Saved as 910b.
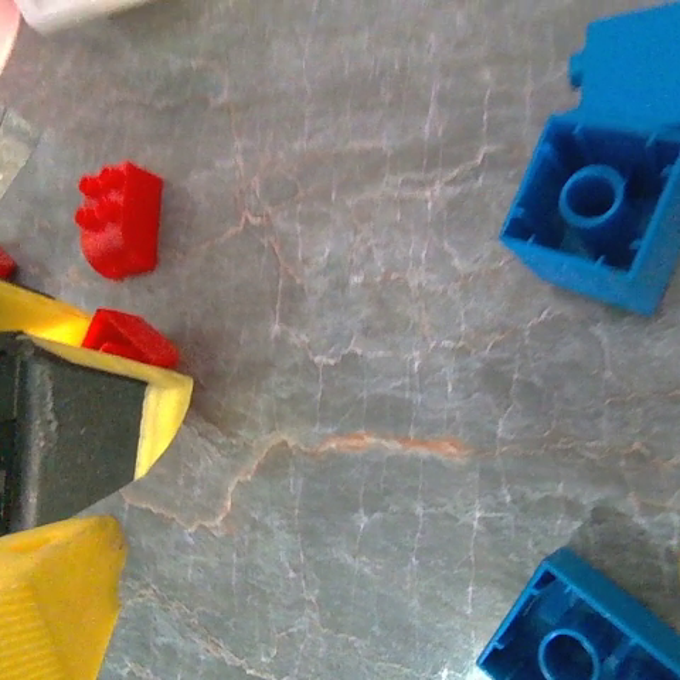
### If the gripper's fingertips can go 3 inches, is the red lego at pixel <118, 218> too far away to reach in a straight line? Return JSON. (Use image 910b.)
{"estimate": true}

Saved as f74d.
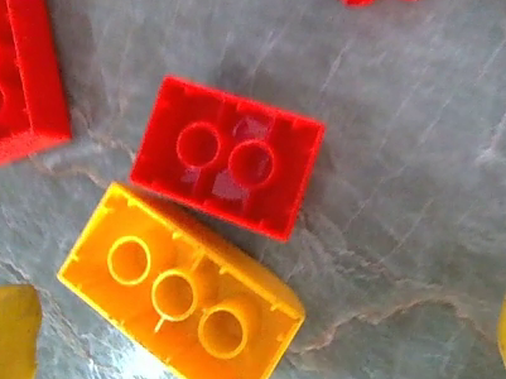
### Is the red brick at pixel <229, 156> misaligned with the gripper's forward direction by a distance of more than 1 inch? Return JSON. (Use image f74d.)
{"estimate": false}

